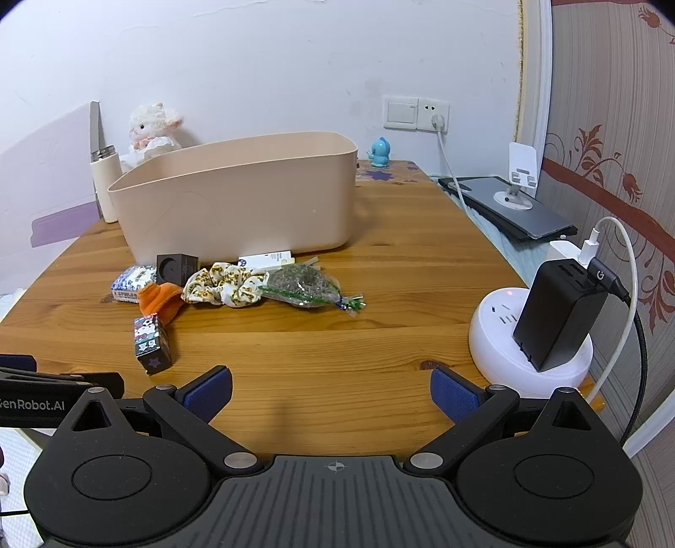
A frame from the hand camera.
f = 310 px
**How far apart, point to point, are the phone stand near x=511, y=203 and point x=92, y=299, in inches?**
About 30.7 in.

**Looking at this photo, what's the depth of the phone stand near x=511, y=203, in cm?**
About 60.3 cm.

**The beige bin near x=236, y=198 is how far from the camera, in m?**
About 0.288 m.

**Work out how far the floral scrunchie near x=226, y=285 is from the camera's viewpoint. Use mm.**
About 278 mm.

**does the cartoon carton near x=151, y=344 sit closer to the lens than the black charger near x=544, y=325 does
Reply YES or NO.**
NO.

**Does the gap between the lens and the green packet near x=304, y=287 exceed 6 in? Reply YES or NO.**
YES.

